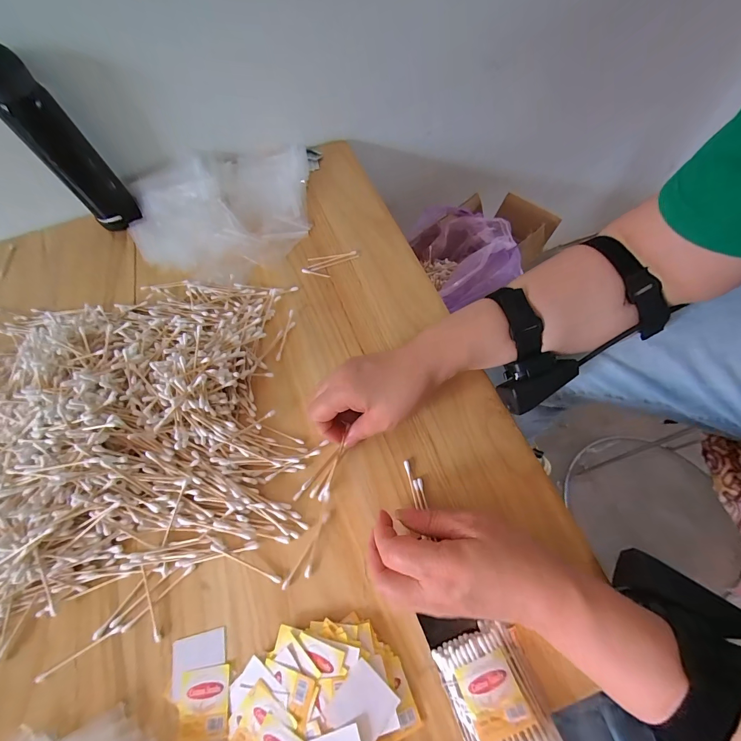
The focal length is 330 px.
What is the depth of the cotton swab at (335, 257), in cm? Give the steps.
Endpoints: (308, 261), (357, 252)
True span ≈ 7.0 cm
Span in pixels = sqrt((357 - 308)^2 + (261 - 252)^2) = 50 px
Distance = focal length * true span / span in pixels = 330 * 7.0 / 50 = 46.2 cm
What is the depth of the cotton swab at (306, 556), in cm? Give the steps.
Endpoints: (331, 510), (284, 590)
True span ≈ 8.3 cm
Span in pixels = sqrt((331 - 284)^2 + (590 - 510)^2) = 93 px
Distance = focal length * true span / span in pixels = 330 * 8.3 / 93 = 29.5 cm
